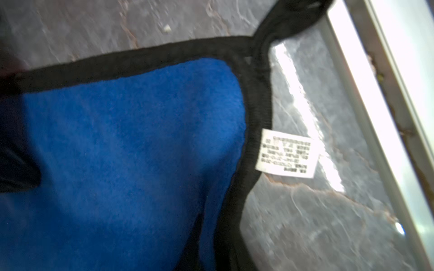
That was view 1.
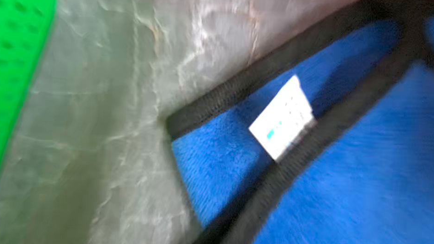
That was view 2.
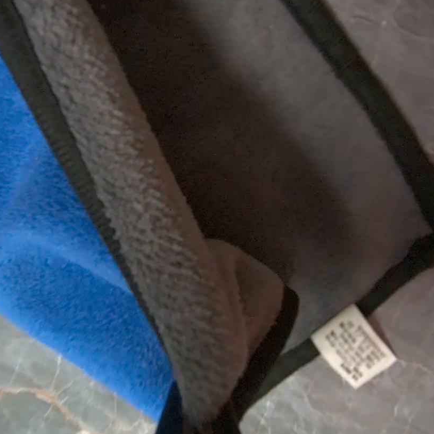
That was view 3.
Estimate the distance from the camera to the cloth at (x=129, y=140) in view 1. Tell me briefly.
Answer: 102 millimeters, roughly.
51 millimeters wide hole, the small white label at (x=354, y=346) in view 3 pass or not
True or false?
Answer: true
